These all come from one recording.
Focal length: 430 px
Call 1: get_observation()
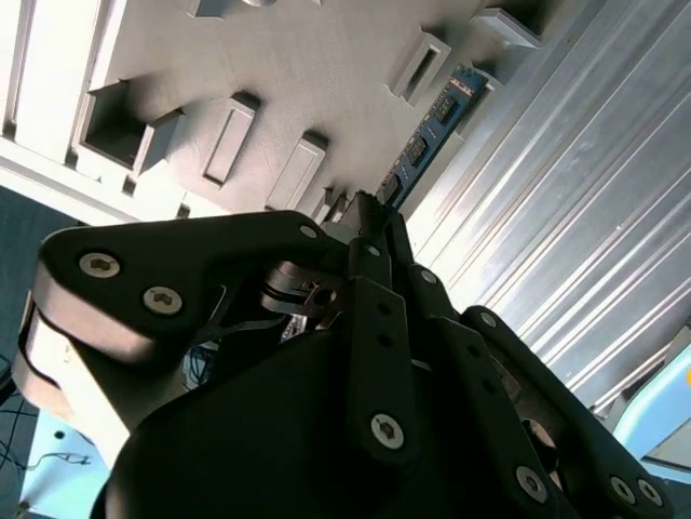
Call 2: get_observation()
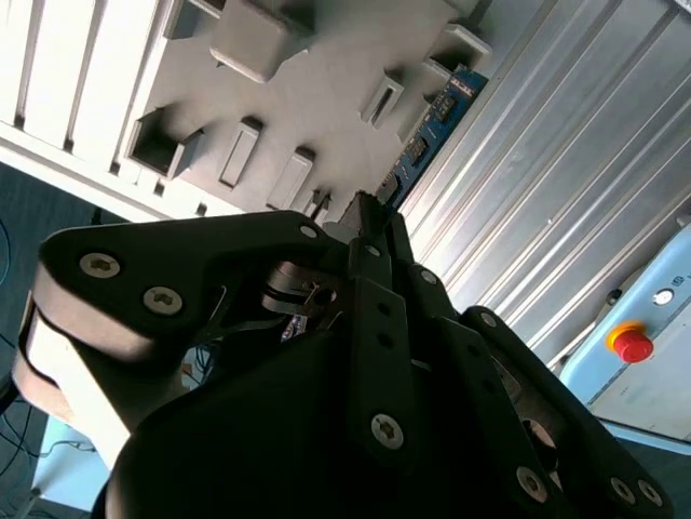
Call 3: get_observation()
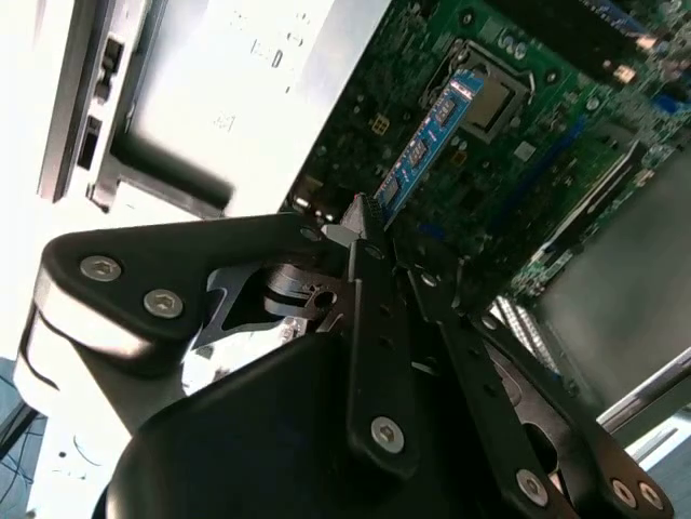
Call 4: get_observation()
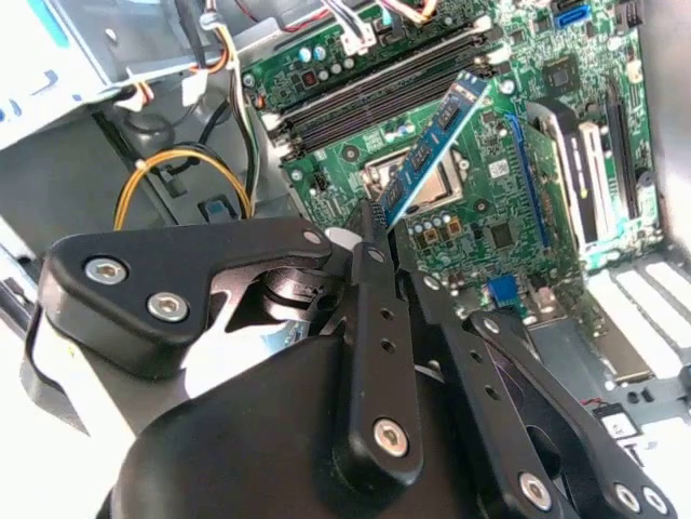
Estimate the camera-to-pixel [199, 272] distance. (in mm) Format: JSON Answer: {"result_mm": 86}
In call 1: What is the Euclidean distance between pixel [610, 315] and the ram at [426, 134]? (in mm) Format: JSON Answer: {"result_mm": 276}
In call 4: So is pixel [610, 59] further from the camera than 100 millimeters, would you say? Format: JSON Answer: {"result": true}
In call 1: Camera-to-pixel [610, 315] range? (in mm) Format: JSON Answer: {"result_mm": 339}
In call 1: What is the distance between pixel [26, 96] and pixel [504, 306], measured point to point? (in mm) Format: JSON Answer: {"result_mm": 362}
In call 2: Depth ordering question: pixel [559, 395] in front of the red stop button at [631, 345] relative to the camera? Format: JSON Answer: {"result": true}
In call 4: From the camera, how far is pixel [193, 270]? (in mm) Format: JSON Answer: {"result_mm": 86}
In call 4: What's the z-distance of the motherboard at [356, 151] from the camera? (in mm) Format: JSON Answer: {"result_mm": 309}
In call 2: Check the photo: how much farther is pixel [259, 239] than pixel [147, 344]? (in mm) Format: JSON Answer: {"result_mm": 35}
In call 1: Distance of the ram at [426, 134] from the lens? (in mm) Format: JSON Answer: {"result_mm": 154}
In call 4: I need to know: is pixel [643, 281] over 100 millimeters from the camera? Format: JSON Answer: {"result": true}
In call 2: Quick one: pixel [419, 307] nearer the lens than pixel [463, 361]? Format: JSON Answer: {"result": false}
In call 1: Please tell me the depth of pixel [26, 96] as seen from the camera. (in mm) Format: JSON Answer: {"result_mm": 266}
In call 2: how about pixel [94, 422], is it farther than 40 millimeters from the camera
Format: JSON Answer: {"result": true}
